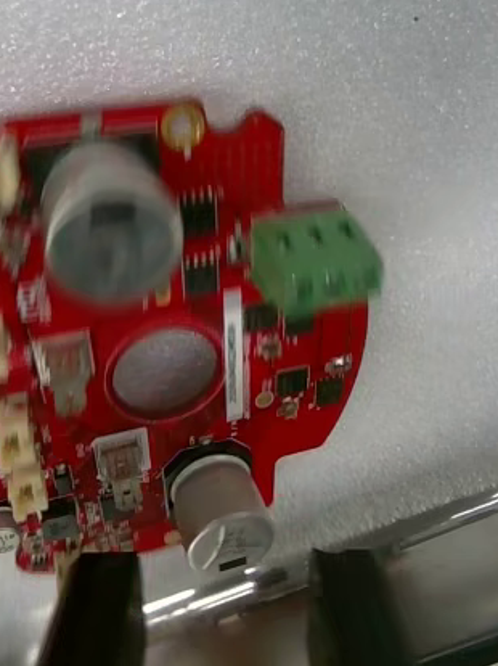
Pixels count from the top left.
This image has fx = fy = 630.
the surface at (x=169, y=525) distance from viewpoint = 12 cm
distance from camera to the round red circuit board located at (x=127, y=337) = 10 cm
the surface at (x=418, y=631) distance from lens = 13 cm
distance camera to the surface at (x=424, y=205) = 11 cm
the surface at (x=259, y=52) compared to the surface at (x=461, y=370), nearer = the surface at (x=259, y=52)
point-to-point distance the round red circuit board located at (x=127, y=337)–the surface at (x=338, y=489) = 6 cm
estimated depth of the surface at (x=273, y=234) = 10 cm
